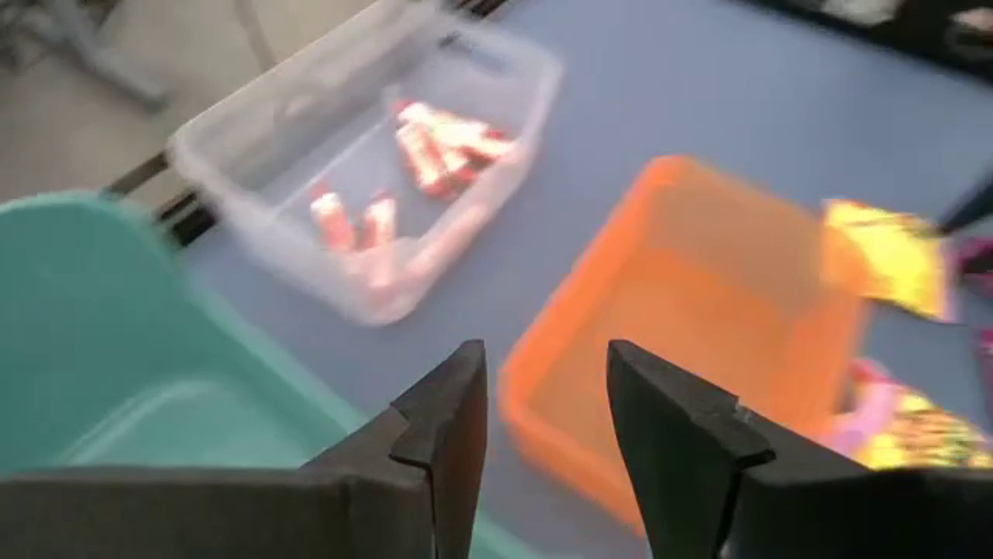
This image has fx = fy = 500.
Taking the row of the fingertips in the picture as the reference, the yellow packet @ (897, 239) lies above it.
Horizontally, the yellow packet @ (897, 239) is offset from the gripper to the right.
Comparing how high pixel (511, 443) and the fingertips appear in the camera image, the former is lower.
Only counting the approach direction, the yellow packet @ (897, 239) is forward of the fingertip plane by 9 in.
